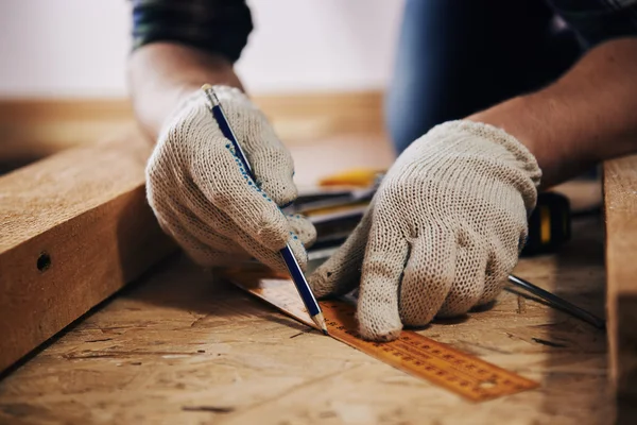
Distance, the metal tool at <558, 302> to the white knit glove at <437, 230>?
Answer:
0.100 m
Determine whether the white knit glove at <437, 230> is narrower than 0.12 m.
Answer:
Yep
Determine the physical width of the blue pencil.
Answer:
0.006 m
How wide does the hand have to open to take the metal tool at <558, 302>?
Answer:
0.006 m
